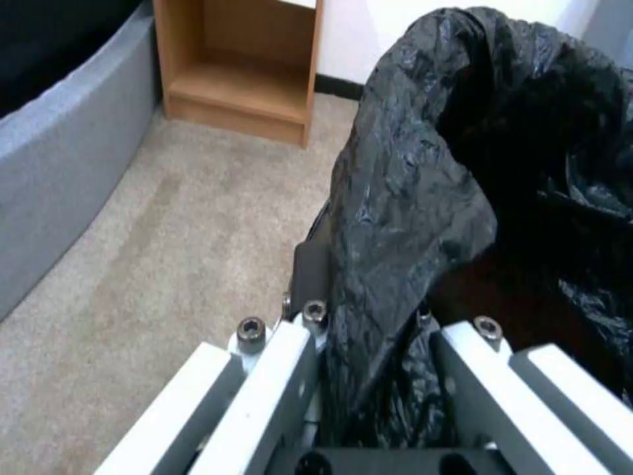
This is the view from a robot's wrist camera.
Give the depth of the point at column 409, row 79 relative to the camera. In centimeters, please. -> Roughly 12.2 centimetres.
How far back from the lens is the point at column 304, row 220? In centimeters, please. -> Close to 73.5 centimetres.
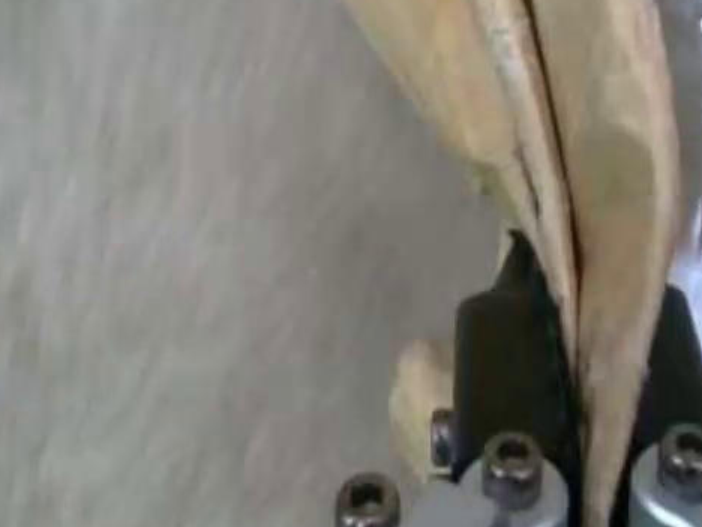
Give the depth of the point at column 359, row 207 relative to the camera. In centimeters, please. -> Roughly 21.3 centimetres.
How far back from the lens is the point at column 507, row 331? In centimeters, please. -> Close to 11.2 centimetres.
